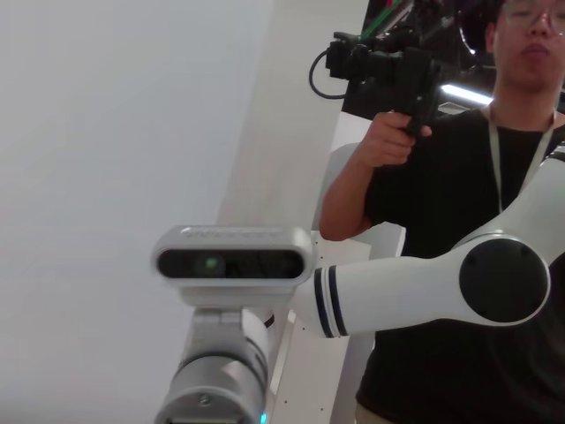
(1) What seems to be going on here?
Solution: Someone appears to be filming near a robot arm with a handheld camera rig.
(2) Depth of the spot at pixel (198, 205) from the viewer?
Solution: ~715 millimeters
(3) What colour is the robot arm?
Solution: White with black accents
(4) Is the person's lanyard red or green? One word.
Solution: White
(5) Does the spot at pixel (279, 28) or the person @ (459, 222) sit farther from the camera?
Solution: The spot at pixel (279, 28)
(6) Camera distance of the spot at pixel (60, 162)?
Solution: ~666 millimeters
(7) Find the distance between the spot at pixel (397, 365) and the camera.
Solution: ~888 millimeters
